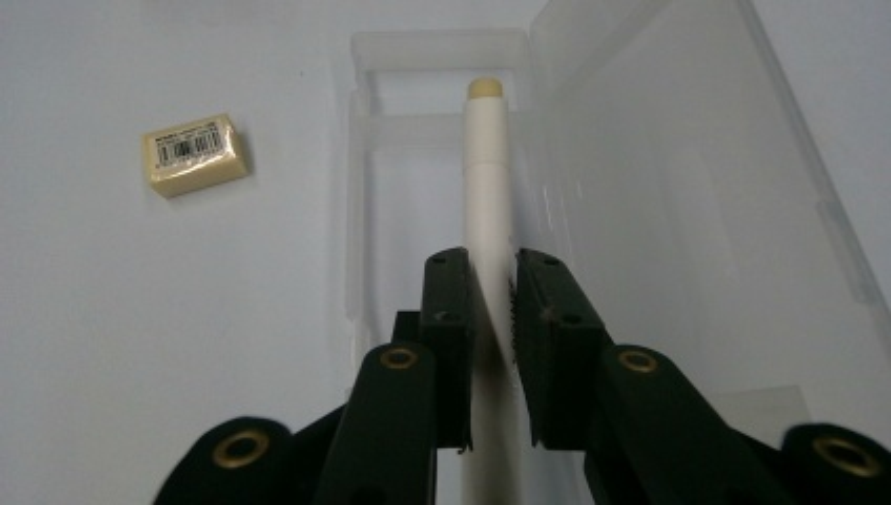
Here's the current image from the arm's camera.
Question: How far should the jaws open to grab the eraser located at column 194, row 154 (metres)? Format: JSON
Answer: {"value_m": 0.034}

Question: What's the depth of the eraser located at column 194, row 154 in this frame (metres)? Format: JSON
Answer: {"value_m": 0.168}

